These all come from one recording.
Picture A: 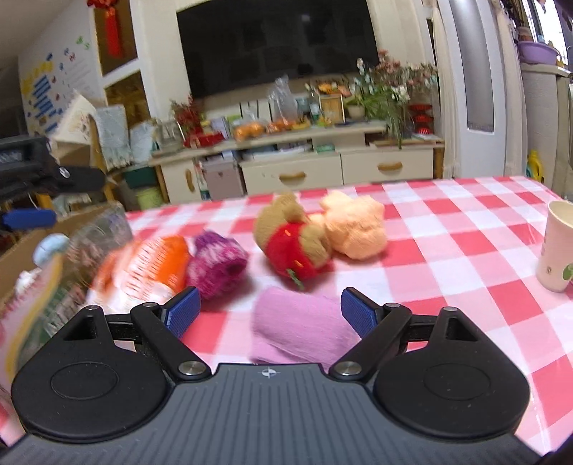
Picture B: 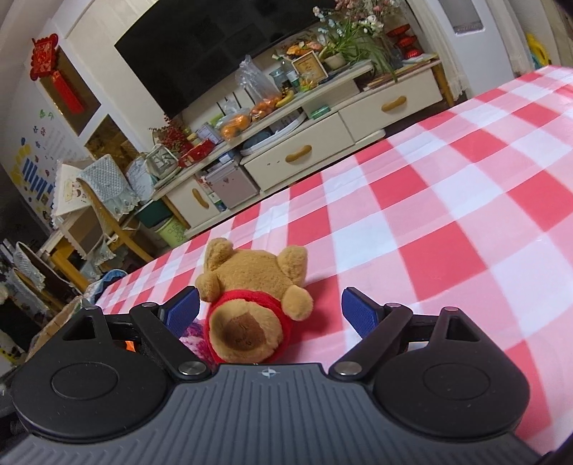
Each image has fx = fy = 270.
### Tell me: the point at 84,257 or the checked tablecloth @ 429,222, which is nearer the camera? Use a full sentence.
Between the checked tablecloth @ 429,222 and the point at 84,257, the nearer to the camera turns out to be the checked tablecloth @ 429,222.

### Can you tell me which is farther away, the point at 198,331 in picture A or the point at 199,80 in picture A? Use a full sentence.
Seen from the camera, of the point at 198,331 in picture A and the point at 199,80 in picture A the further one is the point at 199,80 in picture A.

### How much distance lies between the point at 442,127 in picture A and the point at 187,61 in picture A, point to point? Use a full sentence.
The point at 187,61 in picture A lies at a distance from the point at 442,127 in picture A of about 1.48 m.

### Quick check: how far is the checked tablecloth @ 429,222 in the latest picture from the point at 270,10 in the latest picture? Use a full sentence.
A straight line from the checked tablecloth @ 429,222 in the latest picture to the point at 270,10 in the latest picture would be 1.38 m long.

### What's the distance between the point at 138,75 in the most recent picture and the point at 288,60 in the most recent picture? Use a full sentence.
Taking depth into account, the point at 138,75 in the most recent picture and the point at 288,60 in the most recent picture are 0.87 m apart.

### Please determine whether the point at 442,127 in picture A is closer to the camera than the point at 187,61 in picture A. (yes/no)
yes

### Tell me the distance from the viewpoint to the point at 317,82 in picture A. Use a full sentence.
The point at 317,82 in picture A lies at roughly 1.34 m from the camera.

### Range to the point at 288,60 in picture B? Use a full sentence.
The point at 288,60 in picture B lies at roughly 1.17 m from the camera.

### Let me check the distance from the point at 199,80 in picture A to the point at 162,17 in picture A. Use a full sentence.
In the real scene, the point at 199,80 in picture A and the point at 162,17 in picture A are separated by 0.59 m, point to point.

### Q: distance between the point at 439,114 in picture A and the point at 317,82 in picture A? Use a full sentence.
The segment joining the point at 439,114 in picture A and the point at 317,82 in picture A has a length of 0.72 m.

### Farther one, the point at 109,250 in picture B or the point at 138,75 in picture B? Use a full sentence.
Of the point at 109,250 in picture B and the point at 138,75 in picture B, the more distant from the viewpoint is the point at 109,250 in picture B.

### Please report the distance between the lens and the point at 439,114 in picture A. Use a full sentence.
The range from the camera to the point at 439,114 in picture A is 1.18 m.

